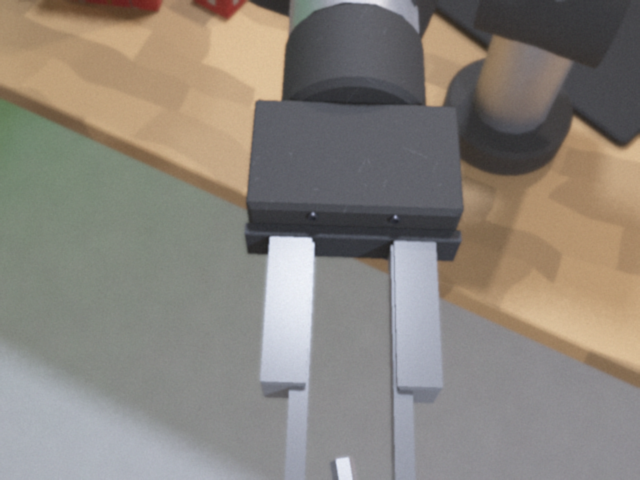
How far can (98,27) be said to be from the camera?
0.71 metres

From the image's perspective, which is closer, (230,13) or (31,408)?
(230,13)

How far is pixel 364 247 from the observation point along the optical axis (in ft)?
1.02

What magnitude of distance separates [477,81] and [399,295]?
1.345 ft

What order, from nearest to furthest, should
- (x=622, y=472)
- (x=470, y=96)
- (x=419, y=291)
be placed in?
(x=419, y=291) < (x=470, y=96) < (x=622, y=472)

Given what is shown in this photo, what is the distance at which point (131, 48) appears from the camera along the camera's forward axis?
70.3cm

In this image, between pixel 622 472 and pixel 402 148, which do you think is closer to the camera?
pixel 402 148

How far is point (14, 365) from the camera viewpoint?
119.5 cm

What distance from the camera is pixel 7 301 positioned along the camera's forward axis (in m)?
1.25

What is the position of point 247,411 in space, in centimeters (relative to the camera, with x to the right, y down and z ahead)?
(-11.7, 27.7, 116.9)

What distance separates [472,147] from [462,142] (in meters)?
0.01

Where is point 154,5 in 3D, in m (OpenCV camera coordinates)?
(-0.164, -0.232, 0.718)

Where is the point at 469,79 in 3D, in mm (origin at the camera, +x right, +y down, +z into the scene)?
(134, -144, 650)

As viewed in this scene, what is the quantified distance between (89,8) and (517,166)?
44.7cm

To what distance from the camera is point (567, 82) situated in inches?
26.80

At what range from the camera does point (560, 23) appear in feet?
1.62

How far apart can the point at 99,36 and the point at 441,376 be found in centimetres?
56.6

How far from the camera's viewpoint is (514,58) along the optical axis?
0.55 m

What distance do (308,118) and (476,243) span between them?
335mm

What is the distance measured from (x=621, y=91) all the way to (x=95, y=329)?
0.91 m

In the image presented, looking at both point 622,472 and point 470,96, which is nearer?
point 470,96

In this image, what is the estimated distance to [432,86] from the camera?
69.0cm

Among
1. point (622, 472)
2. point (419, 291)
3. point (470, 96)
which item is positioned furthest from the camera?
point (622, 472)
